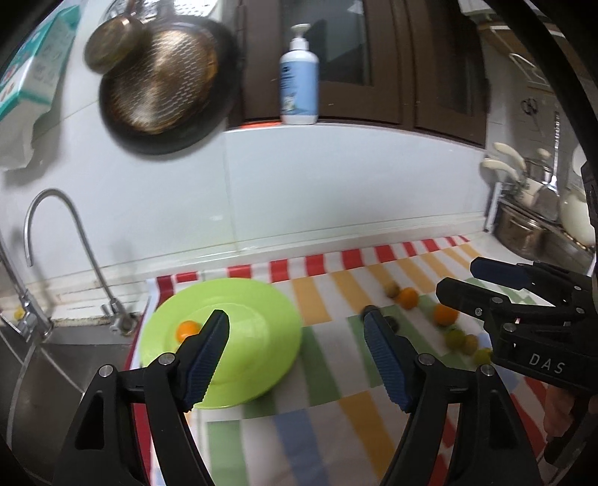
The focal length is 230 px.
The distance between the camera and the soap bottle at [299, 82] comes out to two hundred eighty millimetres.
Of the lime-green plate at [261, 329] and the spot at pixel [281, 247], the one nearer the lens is the lime-green plate at [261, 329].
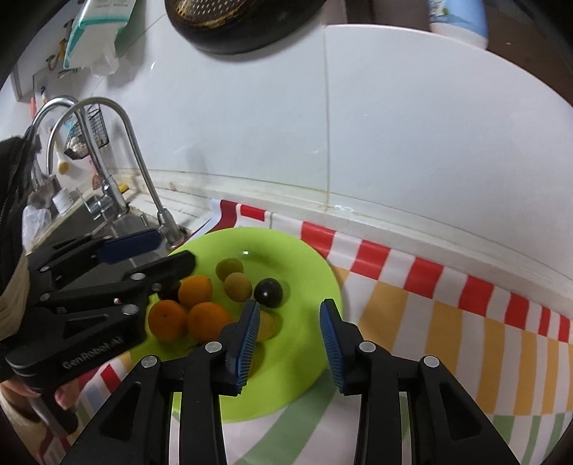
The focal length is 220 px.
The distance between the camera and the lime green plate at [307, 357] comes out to one hundred fifty-four millimetres.
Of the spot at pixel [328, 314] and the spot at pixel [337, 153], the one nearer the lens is the spot at pixel [328, 314].
